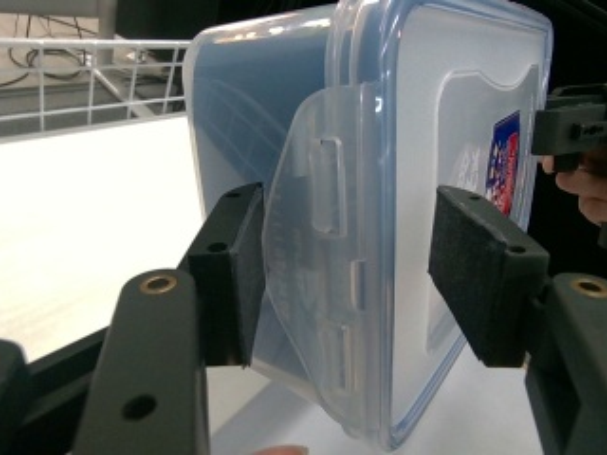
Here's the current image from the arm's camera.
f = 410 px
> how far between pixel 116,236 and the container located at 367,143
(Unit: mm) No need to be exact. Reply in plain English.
I get 409 millimetres.
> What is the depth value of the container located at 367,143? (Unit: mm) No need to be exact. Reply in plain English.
That's 101 millimetres.
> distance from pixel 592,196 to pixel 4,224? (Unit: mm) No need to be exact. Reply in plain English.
The distance is about 511 millimetres.
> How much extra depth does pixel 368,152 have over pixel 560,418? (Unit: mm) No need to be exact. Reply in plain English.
I'd say 35 millimetres.
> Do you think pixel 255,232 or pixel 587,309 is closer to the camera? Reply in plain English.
Closer: pixel 587,309
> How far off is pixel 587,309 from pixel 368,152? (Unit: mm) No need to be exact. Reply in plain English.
About 57 millimetres apart.
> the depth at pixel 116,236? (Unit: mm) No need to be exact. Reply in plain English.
Depth: 448 millimetres.
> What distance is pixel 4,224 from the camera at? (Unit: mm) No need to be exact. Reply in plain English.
The depth is 414 millimetres.
